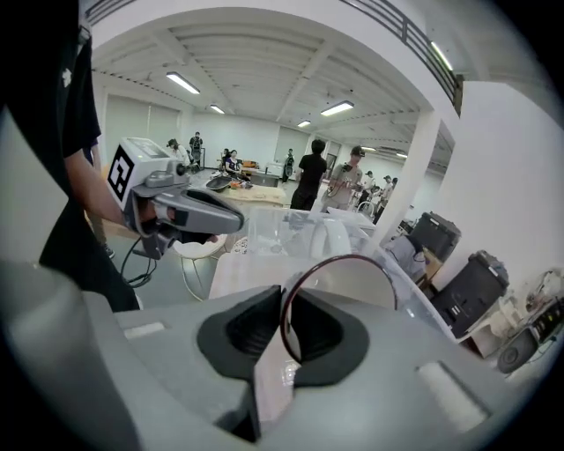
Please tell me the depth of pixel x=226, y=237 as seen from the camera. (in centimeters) 96.3 cm
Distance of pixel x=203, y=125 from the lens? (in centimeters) 426.3 cm
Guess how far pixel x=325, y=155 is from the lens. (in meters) 5.130 m
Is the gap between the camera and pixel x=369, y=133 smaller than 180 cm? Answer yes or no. No
